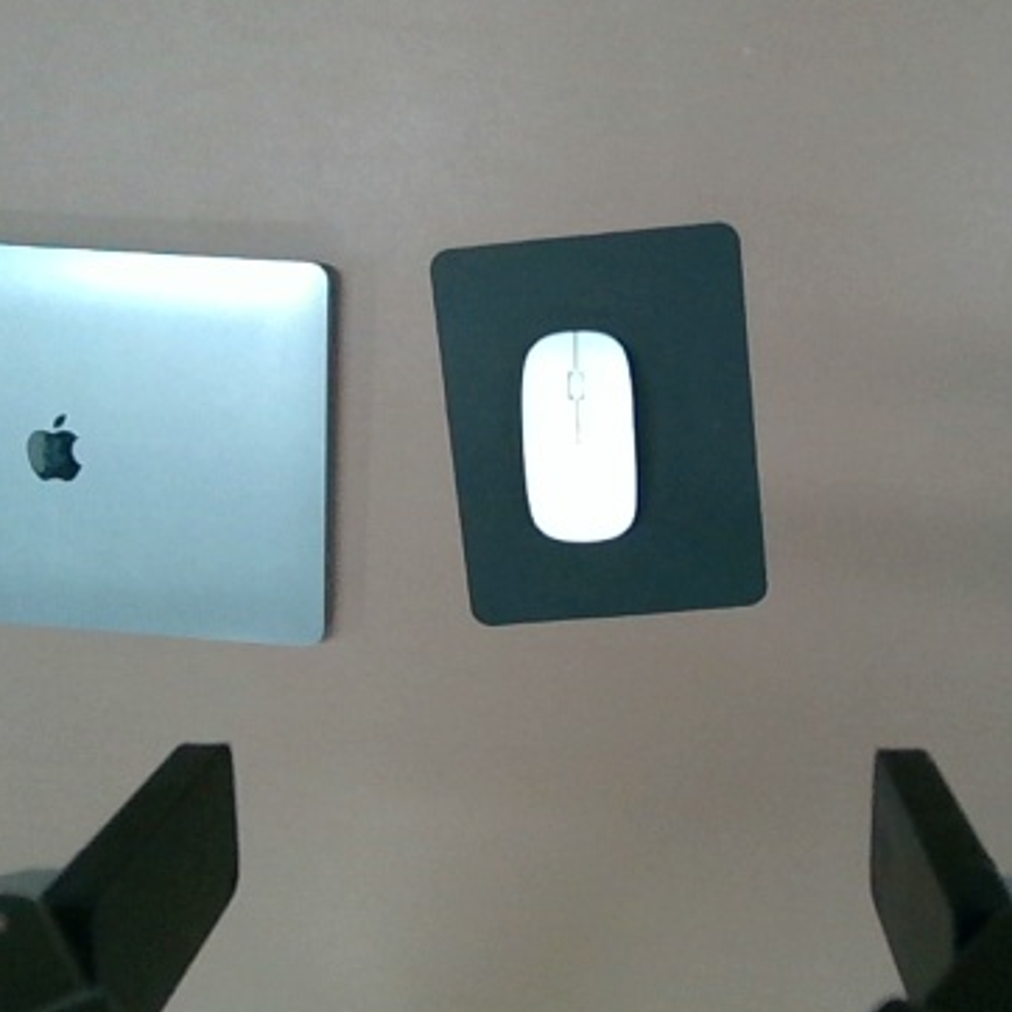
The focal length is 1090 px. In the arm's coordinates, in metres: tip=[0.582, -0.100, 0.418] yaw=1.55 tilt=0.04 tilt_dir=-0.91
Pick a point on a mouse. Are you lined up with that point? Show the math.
Mouse: at (577, 409)
Spot straight below the gripper: (626, 425)
Error right in the image ≈ -0.025 m
Error up in the image ≈ 0.009 m
Image right, in the arm's axes = (cos(yaw), sin(yaw)) = (cos(1.55), sin(1.55)) = (0.021, 1.000)
Image up, in the arm's axes = (-sin(yaw), cos(yaw)) = (-1.000, 0.021)
Move = error right × image right + error up × image up = -0.025 × (0.021, 1.000) + 0.009 × (-1.000, 0.021) = (-0.010, -0.025) m
New position = tip + move = (0.582, -0.100) + (-0.010, -0.025) = (0.572, -0.125) m
Length of the move = √((-0.010)² + (-0.025)²) = 0.027 m
Lined up (within 0.02 m)? 0.027 ≥ 0.02, so no
